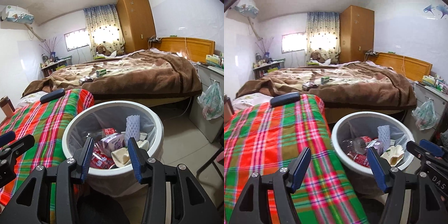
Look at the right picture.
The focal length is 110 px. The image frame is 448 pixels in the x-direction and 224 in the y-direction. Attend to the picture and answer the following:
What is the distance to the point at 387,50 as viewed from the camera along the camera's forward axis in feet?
5.004

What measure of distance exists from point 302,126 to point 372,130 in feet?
0.810

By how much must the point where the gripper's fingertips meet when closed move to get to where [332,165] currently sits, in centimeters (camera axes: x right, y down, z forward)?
(-1.3, 6.1, 6.7)

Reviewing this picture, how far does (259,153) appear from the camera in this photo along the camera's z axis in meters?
0.203

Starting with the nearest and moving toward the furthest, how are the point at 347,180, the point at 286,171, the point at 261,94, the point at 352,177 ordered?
the point at 286,171 < the point at 347,180 < the point at 352,177 < the point at 261,94

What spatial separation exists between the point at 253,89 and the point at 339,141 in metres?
0.951

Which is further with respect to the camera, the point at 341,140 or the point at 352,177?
the point at 341,140

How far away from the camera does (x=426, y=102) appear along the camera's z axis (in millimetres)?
656

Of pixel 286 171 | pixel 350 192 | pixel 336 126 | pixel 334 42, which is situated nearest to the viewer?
pixel 286 171

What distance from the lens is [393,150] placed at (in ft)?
0.884

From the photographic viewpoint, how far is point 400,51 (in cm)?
125.9

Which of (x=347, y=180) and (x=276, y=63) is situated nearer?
(x=347, y=180)

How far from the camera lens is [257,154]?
200 millimetres

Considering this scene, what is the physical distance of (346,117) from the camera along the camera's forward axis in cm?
33.4

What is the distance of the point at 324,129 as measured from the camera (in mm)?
301

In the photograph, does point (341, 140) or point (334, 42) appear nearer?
point (341, 140)

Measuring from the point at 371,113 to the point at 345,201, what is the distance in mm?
293

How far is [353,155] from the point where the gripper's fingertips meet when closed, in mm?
159

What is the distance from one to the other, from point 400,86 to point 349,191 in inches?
40.87

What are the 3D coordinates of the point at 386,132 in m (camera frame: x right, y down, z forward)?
(0.164, 0.066, 0.314)

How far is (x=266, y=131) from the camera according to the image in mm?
276

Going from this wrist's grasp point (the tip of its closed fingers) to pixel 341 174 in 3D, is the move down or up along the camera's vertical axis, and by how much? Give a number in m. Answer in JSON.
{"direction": "down", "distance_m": 0.074}

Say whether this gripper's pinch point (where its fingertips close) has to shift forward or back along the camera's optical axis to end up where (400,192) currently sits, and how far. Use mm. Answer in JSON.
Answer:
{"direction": "back", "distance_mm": 84}

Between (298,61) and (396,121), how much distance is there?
274.5 cm

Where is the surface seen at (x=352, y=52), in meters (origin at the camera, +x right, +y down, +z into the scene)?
(0.332, -1.217, 1.909)

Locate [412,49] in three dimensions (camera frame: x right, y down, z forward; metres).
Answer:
(1.070, -0.940, 1.012)

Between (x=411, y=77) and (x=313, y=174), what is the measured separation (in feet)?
4.920
